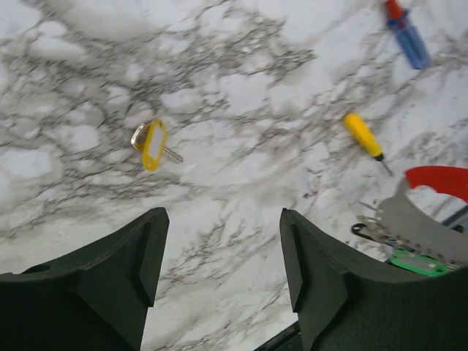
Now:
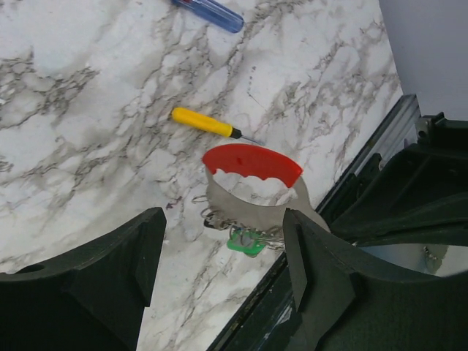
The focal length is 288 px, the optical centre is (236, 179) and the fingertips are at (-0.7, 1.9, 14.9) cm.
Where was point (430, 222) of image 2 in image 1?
out of view
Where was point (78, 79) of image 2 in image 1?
[301, 56]
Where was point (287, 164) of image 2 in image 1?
out of view
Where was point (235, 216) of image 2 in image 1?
[411, 237]
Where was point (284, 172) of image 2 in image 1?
out of view
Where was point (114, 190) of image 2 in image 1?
[279, 162]
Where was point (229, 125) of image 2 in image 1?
[379, 146]
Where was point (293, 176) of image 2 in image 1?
out of view
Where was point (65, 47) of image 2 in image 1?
[306, 27]
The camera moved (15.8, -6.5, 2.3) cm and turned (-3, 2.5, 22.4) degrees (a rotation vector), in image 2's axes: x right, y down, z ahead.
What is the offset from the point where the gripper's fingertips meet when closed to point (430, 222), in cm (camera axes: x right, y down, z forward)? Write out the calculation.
Match in image 1: out of view, so can't triangulate
Depth by eye ≈ 16.8 cm
Right of the camera ≈ 11.5 cm
Down from the camera ≈ 2.6 cm
From the fingertips = (right, down, depth) - fingertips = (11.5, 2.6, 16.8) - (-0.7, 1.9, 14.9) = (12.2, 0.7, 1.9) cm
If I closed now, would that point be between the fingertips? no
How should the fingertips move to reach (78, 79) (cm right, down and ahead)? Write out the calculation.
Match in image 1: (301, 56)
Lens distortion: small
Corrected for the turn = (301, 56) rotated by (3, -2.5, -22.4) degrees = (234, 25)
Parallax in x = 234 - 78 = 156 px
Pixels from centre = 234 - 236 = -2 px
Depth = (focal length * move right - pixels from centre * move ahead) / parallax = (288 * 15.8 - (-2) * 2.3) / 156 = (4550.4 - (-4.6)) / 156 = 4555 / 156 = 29.2 cm
Right of the camera ≈ -16.2 cm
Down from the camera ≈ -10.3 cm
From the fingertips = (right, down, depth) - fingertips = (-16.2, -10.3, 29.2) - (-0.7, 1.9, 14.9) = (-15.5, -12.2, 14.3) cm
If I closed now, would that point be between the fingertips? no
